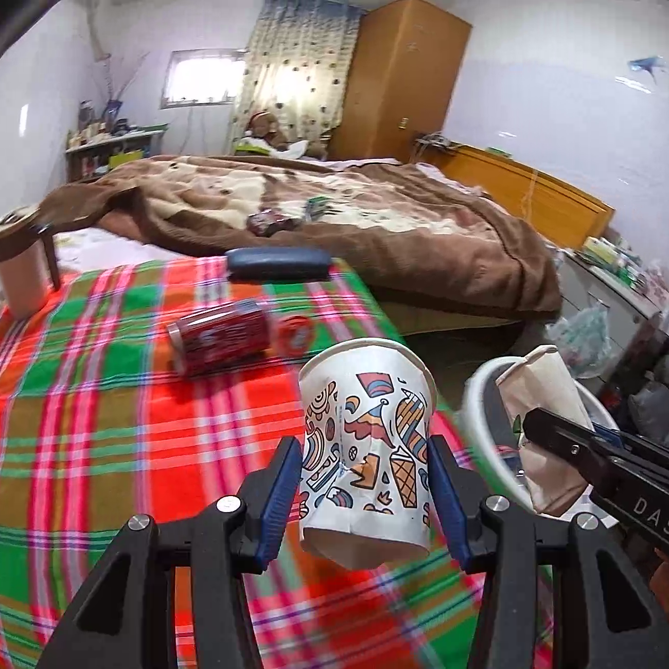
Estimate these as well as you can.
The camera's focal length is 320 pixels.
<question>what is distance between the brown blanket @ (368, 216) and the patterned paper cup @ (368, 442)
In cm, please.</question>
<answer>95.0 cm or so.</answer>
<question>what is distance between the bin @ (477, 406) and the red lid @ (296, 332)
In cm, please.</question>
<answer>18.1 cm or so.</answer>
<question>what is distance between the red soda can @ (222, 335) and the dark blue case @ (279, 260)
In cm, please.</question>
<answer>18.6 cm or so.</answer>
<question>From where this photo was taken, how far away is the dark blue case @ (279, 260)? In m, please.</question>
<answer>About 0.382 m.</answer>
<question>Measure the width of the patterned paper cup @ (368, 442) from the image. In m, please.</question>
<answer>Around 0.043 m, I'd say.</answer>
